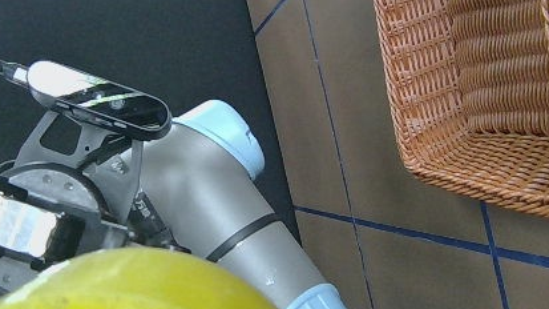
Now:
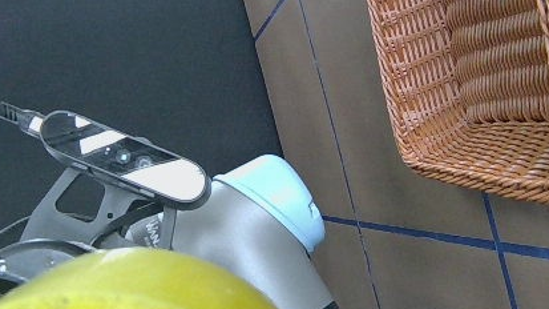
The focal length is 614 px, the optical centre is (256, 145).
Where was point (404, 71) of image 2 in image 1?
[409, 79]
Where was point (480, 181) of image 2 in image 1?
[480, 192]
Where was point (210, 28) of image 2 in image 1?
[211, 21]
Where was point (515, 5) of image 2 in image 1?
[520, 22]
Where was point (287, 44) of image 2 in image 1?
[288, 41]
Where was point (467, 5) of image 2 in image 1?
[473, 19]
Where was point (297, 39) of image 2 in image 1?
[298, 37]
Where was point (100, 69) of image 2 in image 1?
[100, 59]
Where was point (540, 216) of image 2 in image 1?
[535, 225]
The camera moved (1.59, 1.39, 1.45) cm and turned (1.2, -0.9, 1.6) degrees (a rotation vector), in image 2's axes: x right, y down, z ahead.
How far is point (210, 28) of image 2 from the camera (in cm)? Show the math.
Match in image 1: (211, 21)
Lens distortion: small
Corrected for the turn = (211, 21) rotated by (-1.2, 0.9, -1.6) degrees = (218, 36)
Shift in x = 218 - 210 = 8 px, too small to triangulate
Estimated depth ≈ 139.4 cm
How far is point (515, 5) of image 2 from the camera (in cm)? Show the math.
Match in image 1: (520, 22)
Lens distortion: small
Corrected for the turn = (520, 22) rotated by (-1.2, 0.9, -1.6) degrees = (527, 27)
Shift in y = 27 - 5 = 22 px
Pixels from centre = 27 - 145 = -118 px
Depth = (focal length * move down - pixels from centre * move ahead) / shift = (614 * 1.39 - (-118) * 1.45) / 22 = (853.46 - (-171.1)) / 22 = 1024.56 / 22 = 46.6 cm
